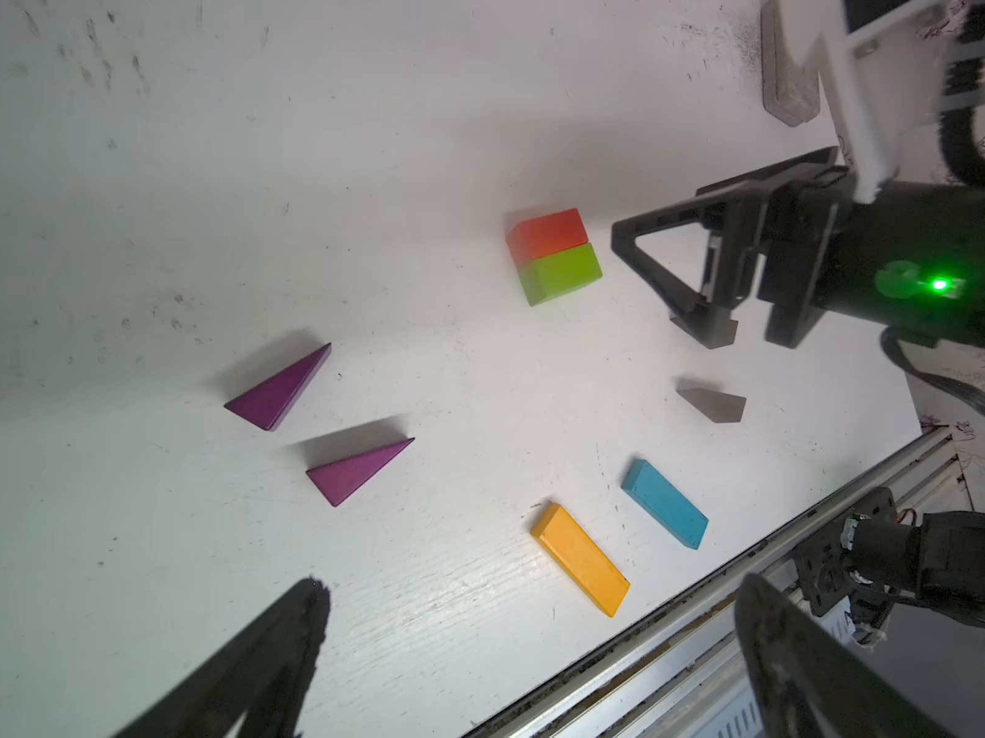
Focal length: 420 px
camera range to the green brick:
33.2 centimetres.
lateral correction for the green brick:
Right: 2.4 centimetres.
